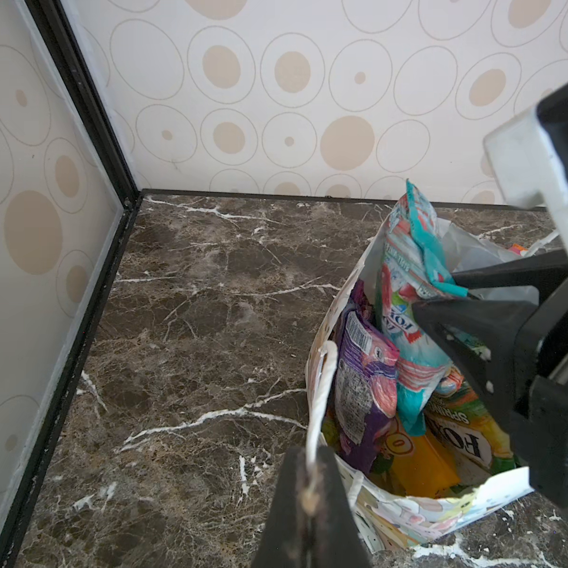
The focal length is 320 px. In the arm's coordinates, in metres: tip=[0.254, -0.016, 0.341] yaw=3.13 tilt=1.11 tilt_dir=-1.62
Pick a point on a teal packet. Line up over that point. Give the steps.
Teal packet: at (403, 266)
Going straight down, the gripper lands at: (284, 519)
Gap right in the image ≈ 0.070 m
Gap up in the image ≈ 0.120 m
Image right, in the arm's axes = (cos(yaw), sin(yaw)) = (cos(3.13), sin(3.13)) = (-1.000, 0.012)
Image up, in the arm's axes = (-sin(yaw), cos(yaw)) = (-0.012, -1.000)
Move = gap right × image right + gap up × image up = 0.070 × (-1.000, 0.012) + 0.120 × (-0.012, -1.000) = (-0.071, -0.119) m
Target = tip + move = (0.254, -0.016) + (-0.071, -0.119) = (0.183, -0.135) m
Length of the move = √((-0.071)² + (-0.119)²) = 0.139 m
Lined up before moving (within 0.02 m)? 0.139 ≥ 0.02, so no
